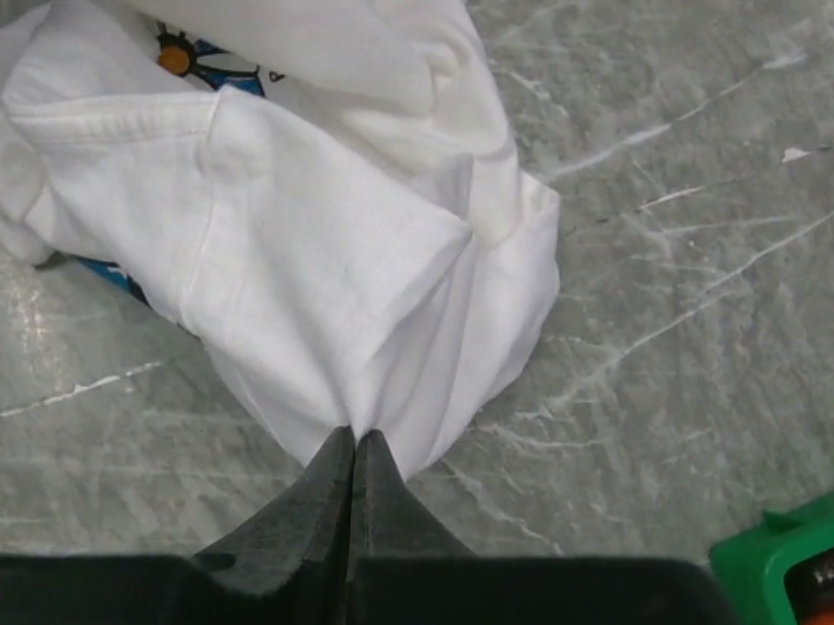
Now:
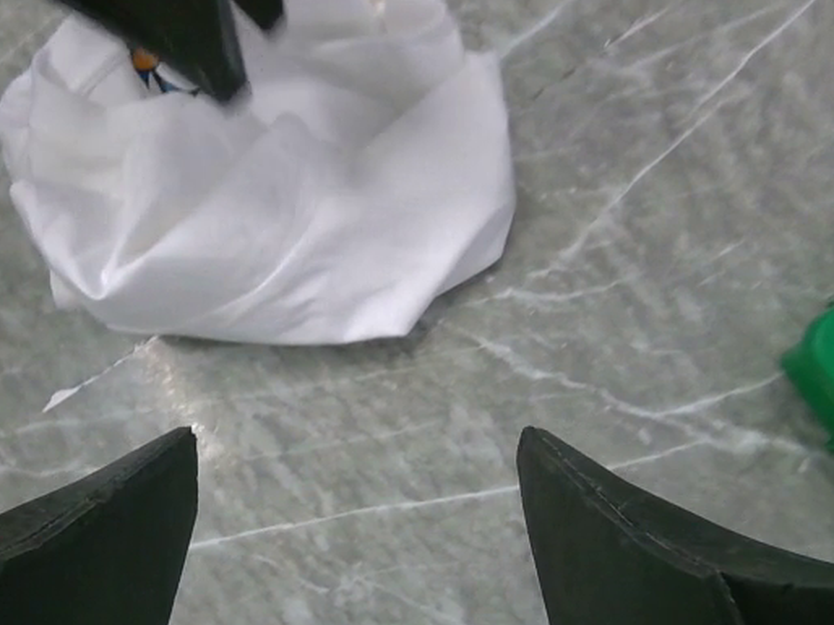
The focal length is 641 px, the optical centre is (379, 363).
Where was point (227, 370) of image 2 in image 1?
[181, 440]
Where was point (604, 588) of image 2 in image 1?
on the gripper
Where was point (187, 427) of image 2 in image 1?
[118, 493]
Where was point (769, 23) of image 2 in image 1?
[780, 232]
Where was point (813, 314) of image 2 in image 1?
[747, 514]
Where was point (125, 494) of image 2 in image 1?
on the gripper
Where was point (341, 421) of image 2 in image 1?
hidden
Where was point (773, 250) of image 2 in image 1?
[730, 446]
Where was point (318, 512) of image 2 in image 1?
hidden
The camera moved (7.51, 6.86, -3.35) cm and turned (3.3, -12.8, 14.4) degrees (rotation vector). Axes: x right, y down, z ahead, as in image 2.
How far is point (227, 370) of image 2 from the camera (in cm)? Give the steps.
In image 1: (181, 440)
Lens distortion: small
Without the rotation = (181, 440) rotated by (-3.3, 12.8, -14.4) degrees = (356, 502)
Shift in y = 502 - 370 = 132 px
Pixels from centre = 502 - 363 = 139 px
Depth = (focal length × move down - pixels from centre × move ahead) / shift = (641 × 6.86 - 139 × (-3.35)) / 132 = (4397.26 - (-465.65)) / 132 = 4862.91 / 132 = 36.8 cm
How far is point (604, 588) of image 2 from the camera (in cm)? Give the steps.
In image 1: it moves with the camera, so can't triangulate
Depth ≈ 9.2 cm
